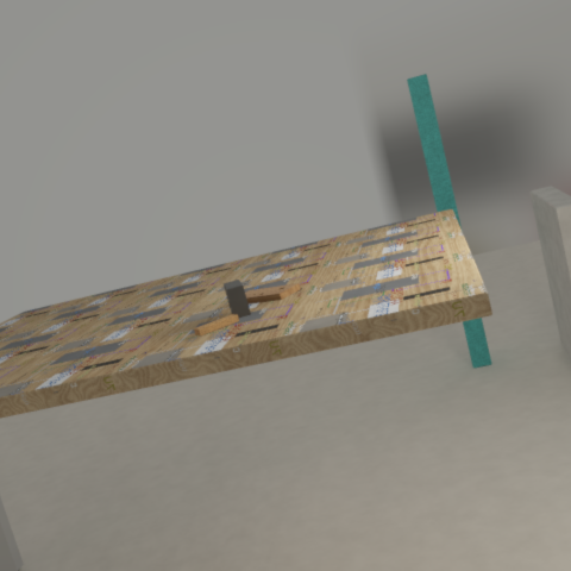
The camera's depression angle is 9 degrees.
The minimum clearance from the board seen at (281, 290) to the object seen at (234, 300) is 0.8in.
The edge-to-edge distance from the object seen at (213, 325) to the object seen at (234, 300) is 0.4in.
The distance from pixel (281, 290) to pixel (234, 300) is 4.2in.
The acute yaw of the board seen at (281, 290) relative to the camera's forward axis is 54 degrees.
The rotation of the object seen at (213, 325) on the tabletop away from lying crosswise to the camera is 33 degrees.
